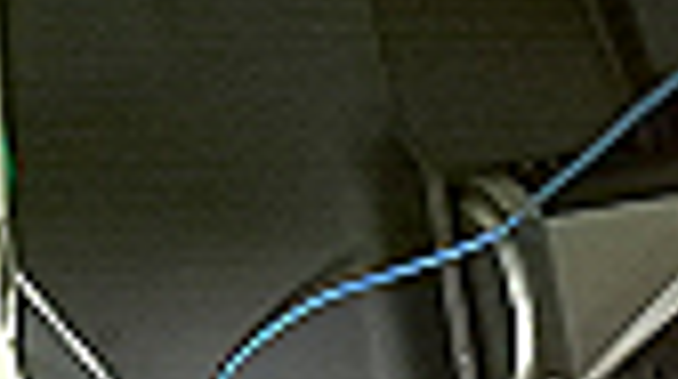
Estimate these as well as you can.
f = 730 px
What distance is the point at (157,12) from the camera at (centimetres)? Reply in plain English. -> Estimated at 43.1 cm.
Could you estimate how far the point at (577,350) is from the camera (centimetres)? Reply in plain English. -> That's 31.7 cm.
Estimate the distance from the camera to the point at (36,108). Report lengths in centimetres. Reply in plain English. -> 41.3 cm.
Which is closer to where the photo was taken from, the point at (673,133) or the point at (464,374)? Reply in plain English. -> The point at (464,374) is the nearer one.
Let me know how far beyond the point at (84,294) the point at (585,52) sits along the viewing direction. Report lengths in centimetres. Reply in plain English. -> The point at (585,52) is farther by 12.9 cm.
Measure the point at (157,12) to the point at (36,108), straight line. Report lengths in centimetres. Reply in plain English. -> That's roughly 8.9 cm.
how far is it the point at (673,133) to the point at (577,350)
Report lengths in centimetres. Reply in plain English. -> Best guess: 24.6 cm.
